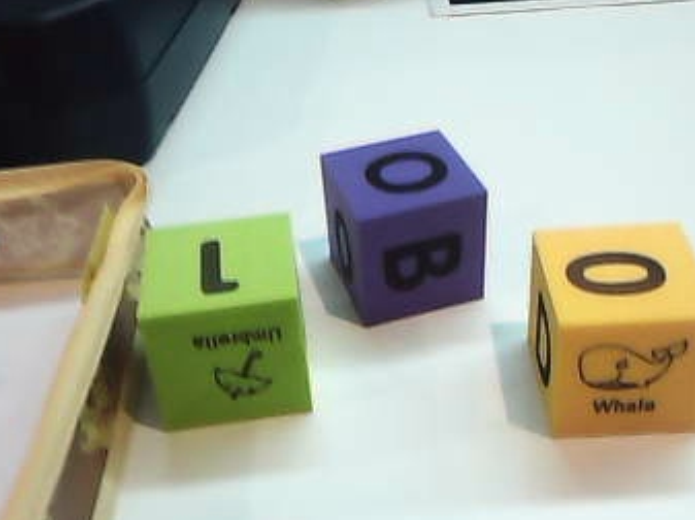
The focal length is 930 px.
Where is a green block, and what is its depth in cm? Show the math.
Pixel: (221, 331)
Endpoints: (207, 223), (233, 419)
Size in the image = sqrt((233 - 207)^2 + (419 - 223)^2) = 198 px
True size: about 6.8 cm
Distance = focal length * true size / size in the image = 930 * 6.8 / 198 = 31.9 cm
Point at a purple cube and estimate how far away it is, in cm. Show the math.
Pixel: (405, 203)
Endpoints: (391, 141), (426, 309)
Size in the image = sqrt((426 - 391)^2 + (309 - 141)^2) = 172 px
True size: about 6.7 cm
Distance = focal length * true size / size in the image = 930 * 6.7 / 172 = 36.2 cm
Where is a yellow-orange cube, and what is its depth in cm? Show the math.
Pixel: (625, 316)
Endpoints: (623, 225), (630, 431)
Size in the image = sqrt((630 - 623)^2 + (431 - 225)^2) = 206 px
True size: about 6.8 cm
Distance = focal length * true size / size in the image = 930 * 6.8 / 206 = 30.7 cm
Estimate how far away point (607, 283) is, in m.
0.295
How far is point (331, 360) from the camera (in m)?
0.345
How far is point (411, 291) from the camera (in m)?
0.356
